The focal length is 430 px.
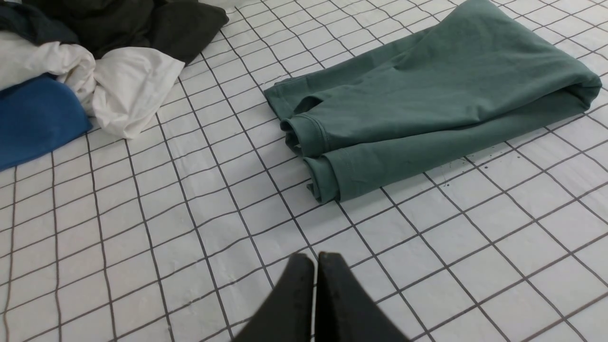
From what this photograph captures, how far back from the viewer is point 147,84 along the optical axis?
23.53 inches

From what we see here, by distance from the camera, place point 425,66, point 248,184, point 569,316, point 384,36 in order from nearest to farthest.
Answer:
1. point 569,316
2. point 248,184
3. point 425,66
4. point 384,36

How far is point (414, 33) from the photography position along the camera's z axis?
621 mm

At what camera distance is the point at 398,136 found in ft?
1.437

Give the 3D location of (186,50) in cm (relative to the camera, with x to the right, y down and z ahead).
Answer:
(-17.9, -19.0, 64.8)

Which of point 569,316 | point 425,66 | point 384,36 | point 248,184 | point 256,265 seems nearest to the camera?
point 569,316

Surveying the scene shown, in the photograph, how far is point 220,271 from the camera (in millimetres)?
406

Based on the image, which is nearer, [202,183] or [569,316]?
[569,316]

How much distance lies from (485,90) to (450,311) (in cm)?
24.9

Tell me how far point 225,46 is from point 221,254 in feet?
1.266

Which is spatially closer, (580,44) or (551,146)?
(551,146)

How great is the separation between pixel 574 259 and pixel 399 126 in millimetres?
192

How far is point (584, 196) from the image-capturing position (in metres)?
0.398

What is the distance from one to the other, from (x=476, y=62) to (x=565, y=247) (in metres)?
0.236

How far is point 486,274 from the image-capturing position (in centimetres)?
36.3

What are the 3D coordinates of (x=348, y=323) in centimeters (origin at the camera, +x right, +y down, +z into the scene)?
(0.8, 2.7, 7.9)

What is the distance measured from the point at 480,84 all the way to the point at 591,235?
0.194m

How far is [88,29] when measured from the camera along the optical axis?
599 mm

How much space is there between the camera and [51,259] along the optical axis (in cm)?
44.7

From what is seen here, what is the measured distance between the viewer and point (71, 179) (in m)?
0.526

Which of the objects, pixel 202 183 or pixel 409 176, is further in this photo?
pixel 202 183

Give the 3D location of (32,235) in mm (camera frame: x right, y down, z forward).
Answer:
(-301, 65, 474)

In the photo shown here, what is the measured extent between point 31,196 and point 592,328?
0.585m
